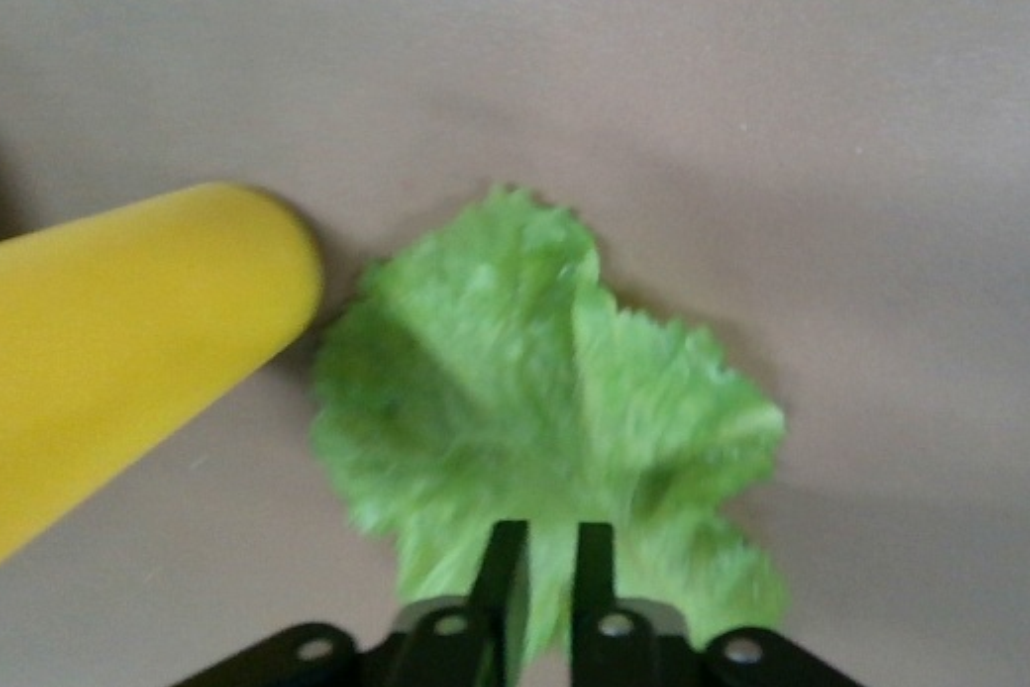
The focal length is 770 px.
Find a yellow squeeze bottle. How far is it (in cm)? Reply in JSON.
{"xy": [115, 319], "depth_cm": 13.2}
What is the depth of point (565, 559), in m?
0.211
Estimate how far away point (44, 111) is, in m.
0.208
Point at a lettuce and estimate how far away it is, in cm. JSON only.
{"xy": [490, 389], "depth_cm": 20.1}
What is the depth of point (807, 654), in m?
0.109
